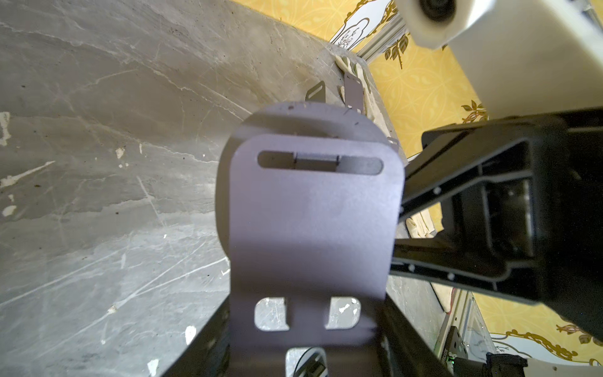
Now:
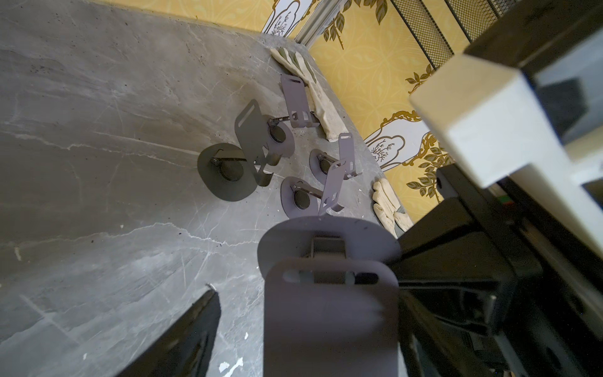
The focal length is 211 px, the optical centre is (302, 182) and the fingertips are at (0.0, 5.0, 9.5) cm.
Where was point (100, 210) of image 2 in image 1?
[192, 138]
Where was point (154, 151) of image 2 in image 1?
[234, 109]
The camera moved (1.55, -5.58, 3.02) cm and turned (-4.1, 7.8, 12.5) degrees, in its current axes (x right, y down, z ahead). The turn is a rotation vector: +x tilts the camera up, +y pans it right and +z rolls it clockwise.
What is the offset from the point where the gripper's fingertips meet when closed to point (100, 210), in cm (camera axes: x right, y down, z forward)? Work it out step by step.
Match in image 1: (192, 138)
Lens distortion: small, but non-square pixels can throw off triangulation
Estimated depth ≈ 19.1 cm
Right of the camera ≈ -18.4 cm
Down from the camera ≈ 2.3 cm
Offset = (right, down, depth) − fingertips = (-18.4, 2.3, 19.1) − (0.0, 5.0, 9.5) = (-18.4, -2.7, 9.6) cm
If I closed now, would that point be between the fingertips? no
